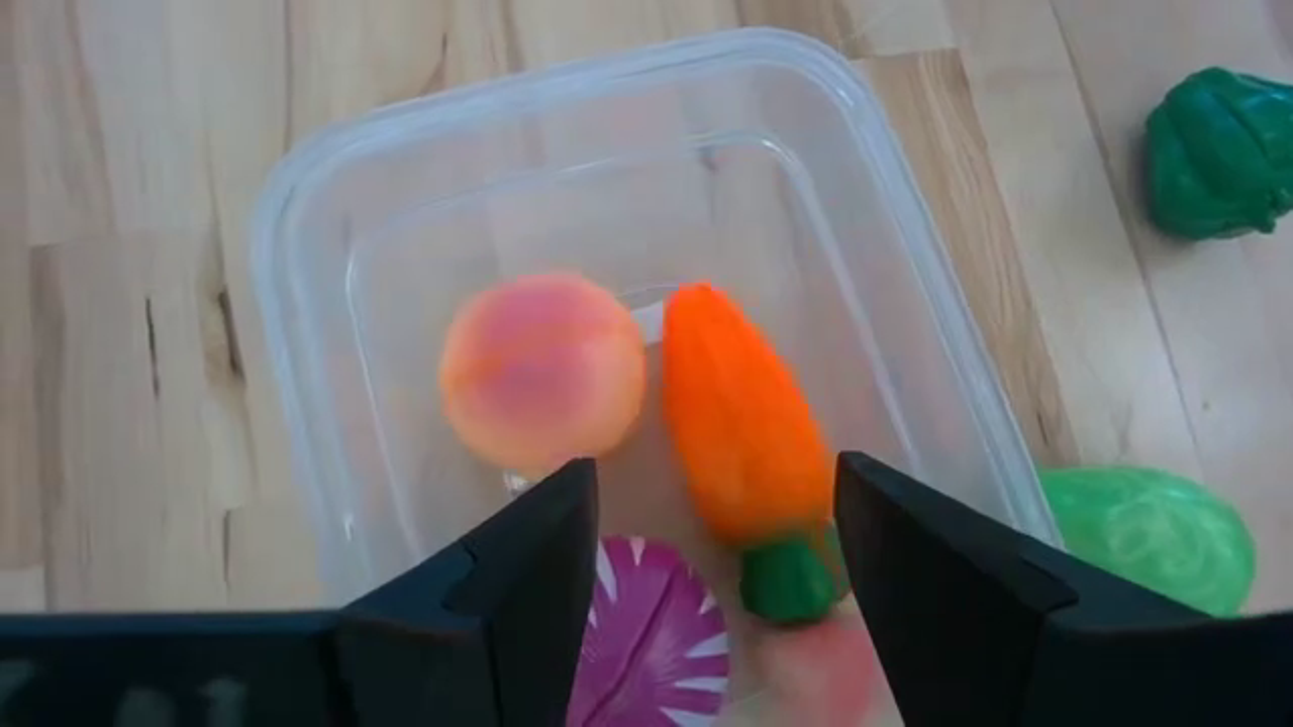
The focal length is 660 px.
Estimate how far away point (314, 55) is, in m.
0.21
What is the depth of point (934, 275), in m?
0.13
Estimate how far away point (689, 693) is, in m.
0.15
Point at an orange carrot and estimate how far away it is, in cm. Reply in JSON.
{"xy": [740, 433], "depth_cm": 16.2}
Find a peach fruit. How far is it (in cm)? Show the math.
Location: (542, 374)
Opposite edges: (441, 409), (642, 335)
Span in pixels = √((642 - 441)² + (409 - 335)²) = 214 px
True span ≈ 5.3 cm
Depth = focal length · true span / span in pixels = 660 · 5.3 / 214 = 16.3 cm
